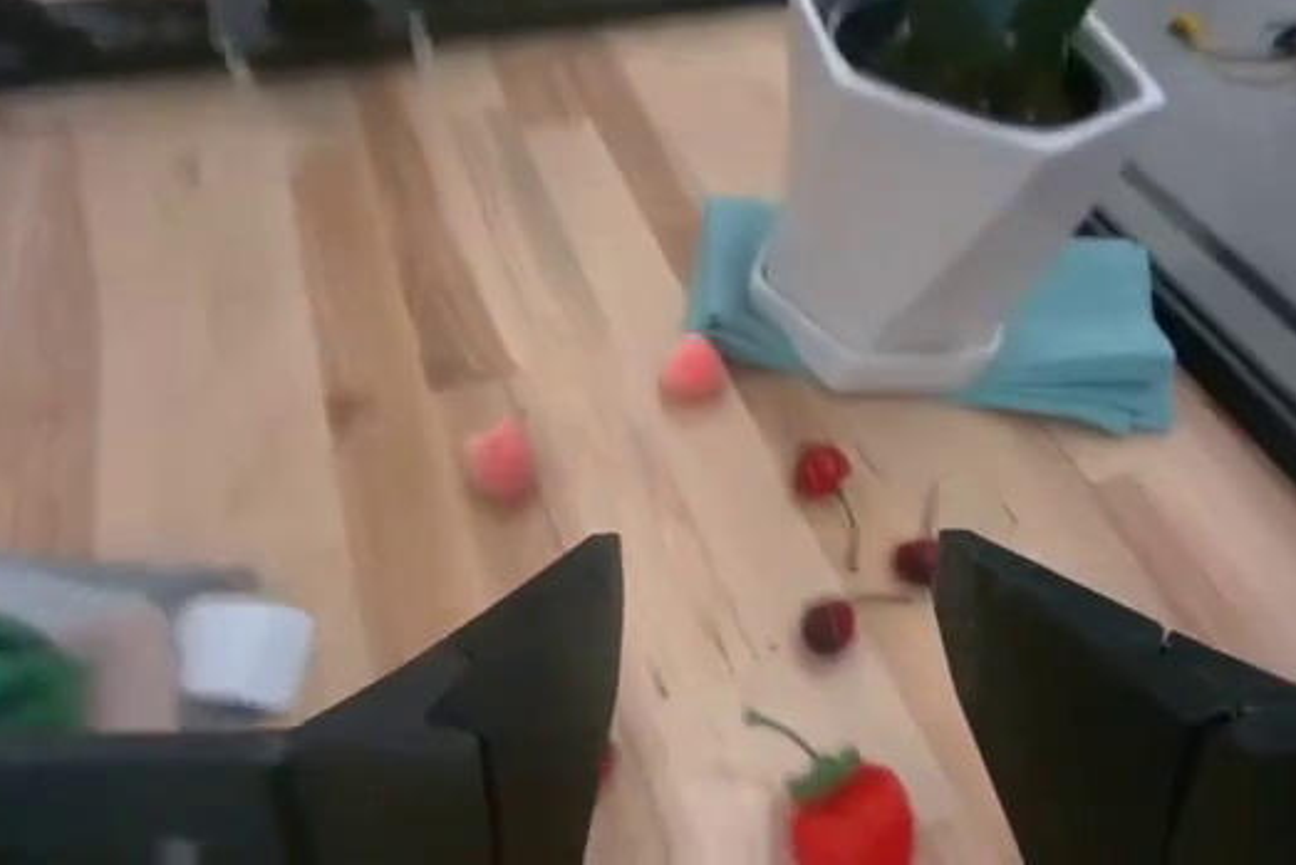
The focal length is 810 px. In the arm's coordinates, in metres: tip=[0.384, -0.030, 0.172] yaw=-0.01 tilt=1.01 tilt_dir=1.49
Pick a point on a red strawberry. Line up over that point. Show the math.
Red strawberry: pixel (851, 811)
Spot straight below the gripper: (674, 835)
Gap right in the picture ≈ 0.051 m
Gap up in the picture ≈ 0.003 m
Picture right, in the arm's axes = (cos(yaw), sin(yaw)) = (cos(-0.01), sin(-0.01)) = (1.000, -0.010)
Picture up, in the arm's axes = (-sin(yaw), cos(yaw)) = (0.010, 1.000)
Move = gap right × picture right + gap up × picture up = 0.051 × (1.000, -0.010) + 0.003 × (0.010, 1.000) = (0.051, 0.002) m
New position = tip + move = (0.384, -0.030) + (0.051, 0.002) = (0.435, -0.028) m
Length of the move = √(0.051² + 0.002²) = 0.051 m
Already lined up (within 0.02 m)? 0.051 ≥ 0.02, so no
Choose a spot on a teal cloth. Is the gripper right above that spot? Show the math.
Teal cloth: pixel (1098, 333)
Spot straight below the gripper: (674, 835)
Gap right in the picture ≈ 0.196 m
Gap up in the picture ≈ 0.215 m
Picture right, in the arm's axes = (cos(yaw), sin(yaw)) = (cos(-0.01), sin(-0.01)) = (1.000, -0.010)
Picture up, in the arm's axes = (-sin(yaw), cos(yaw)) = (0.010, 1.000)
Move = gap right × picture right + gap up × picture up = 0.196 × (1.000, -0.010) + 0.215 × (0.010, 1.000) = (0.198, 0.213) m
New position = tip + move = (0.384, -0.030) + (0.198, 0.213) = (0.582, 0.183) m
Length of the move = √(0.198² + 0.213²) = 0.291 m
Lined up (within 0.02 m)? 0.291 ≥ 0.02, so no
